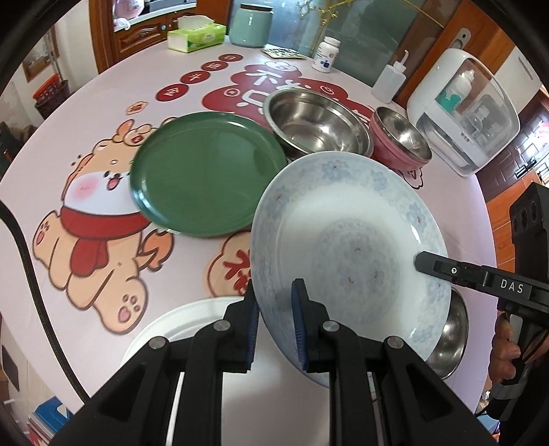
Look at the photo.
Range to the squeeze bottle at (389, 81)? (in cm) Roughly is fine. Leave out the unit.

39

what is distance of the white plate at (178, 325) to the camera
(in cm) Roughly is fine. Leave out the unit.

14

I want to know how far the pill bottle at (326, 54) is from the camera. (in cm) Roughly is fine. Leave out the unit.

39

